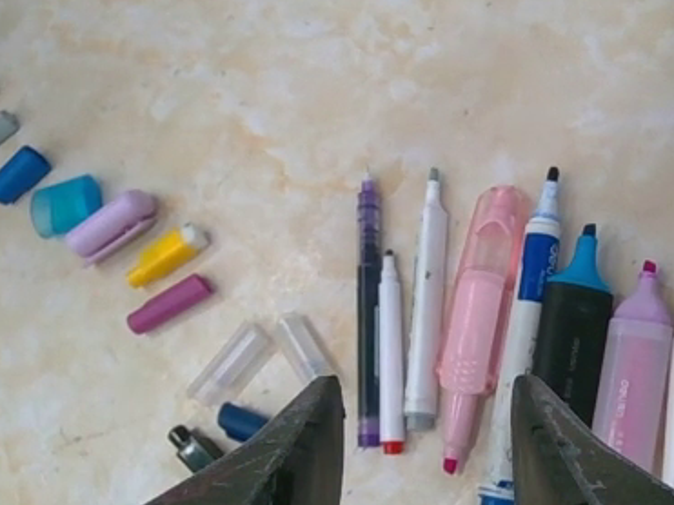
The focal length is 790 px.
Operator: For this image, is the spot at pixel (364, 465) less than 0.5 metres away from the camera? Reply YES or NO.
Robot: YES
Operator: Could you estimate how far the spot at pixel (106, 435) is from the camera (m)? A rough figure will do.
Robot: Roughly 0.38 metres
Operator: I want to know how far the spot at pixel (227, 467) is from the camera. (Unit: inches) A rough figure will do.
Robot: Roughly 4 inches
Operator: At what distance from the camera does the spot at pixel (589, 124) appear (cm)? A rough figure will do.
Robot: Roughly 32 centimetres
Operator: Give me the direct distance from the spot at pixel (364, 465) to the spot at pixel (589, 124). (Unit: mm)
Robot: Roughly 171 millimetres
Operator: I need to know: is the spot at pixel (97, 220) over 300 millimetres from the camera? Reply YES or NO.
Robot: YES
